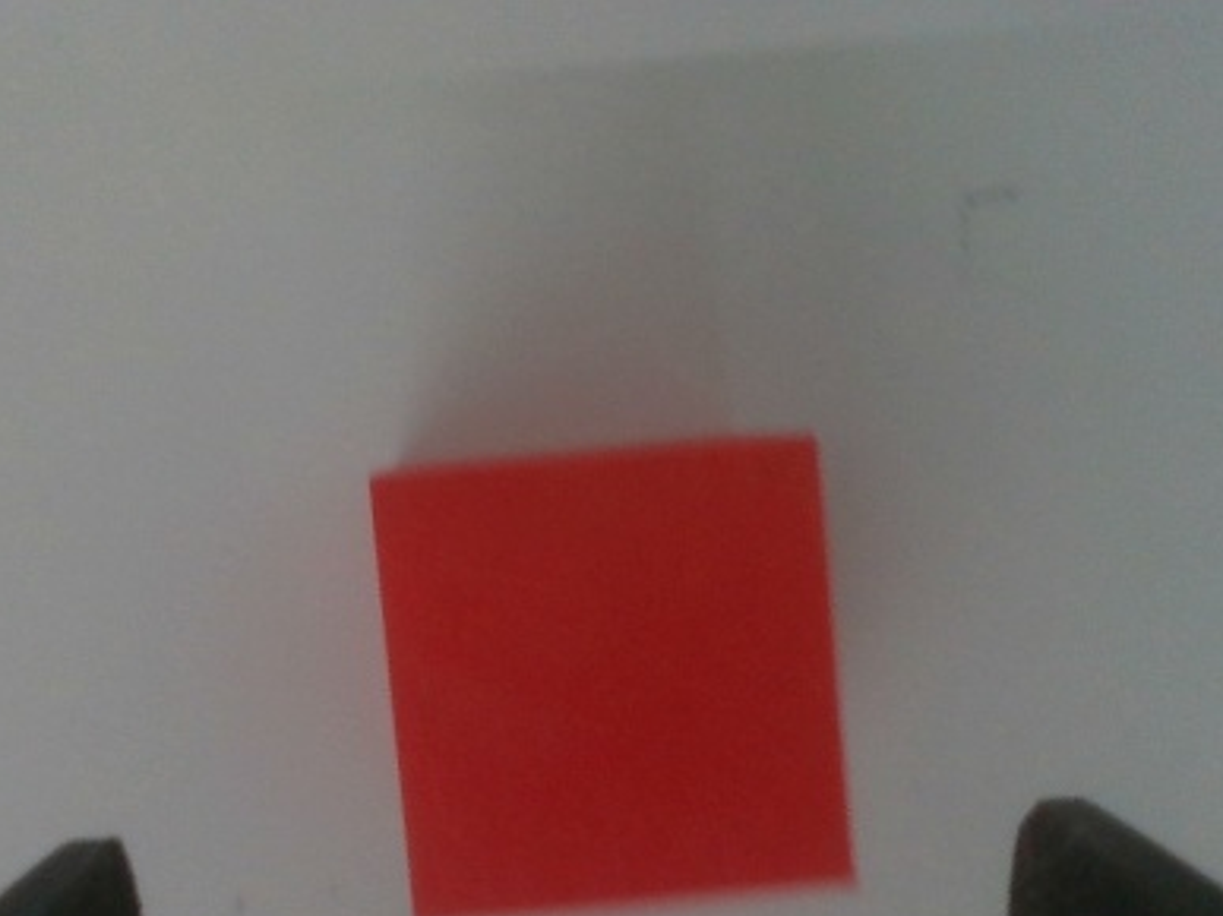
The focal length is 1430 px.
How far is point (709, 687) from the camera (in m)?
0.16
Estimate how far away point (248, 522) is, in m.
0.21
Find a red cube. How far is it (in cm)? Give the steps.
Position in the image: (602, 576)
Opposite edges: (592, 454), (633, 897)
Size in pixels = sqrt((633 - 592)^2 + (897 - 454)^2) = 445 px
Actual size ≈ 5.0 cm
Distance = focal length * actual size / size in pixels = 1430 * 5.0 / 445 = 16.1 cm
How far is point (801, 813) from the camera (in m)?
0.16
